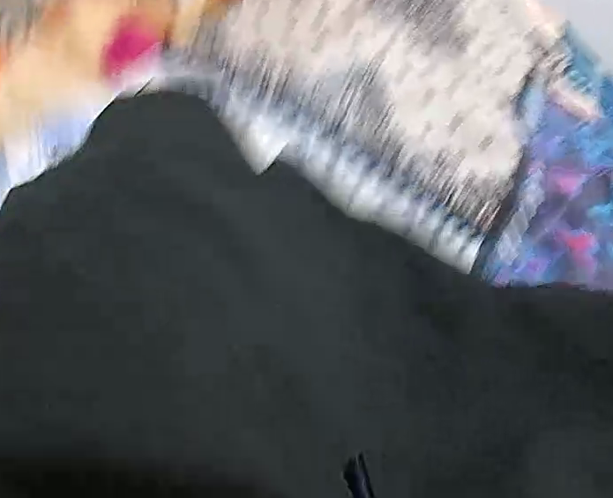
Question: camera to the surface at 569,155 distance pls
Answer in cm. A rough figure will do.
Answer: about 36 cm

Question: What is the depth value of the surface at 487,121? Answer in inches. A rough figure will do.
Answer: about 12 in

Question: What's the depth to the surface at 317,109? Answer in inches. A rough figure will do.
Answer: about 11 in

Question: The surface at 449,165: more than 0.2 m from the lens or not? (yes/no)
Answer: yes

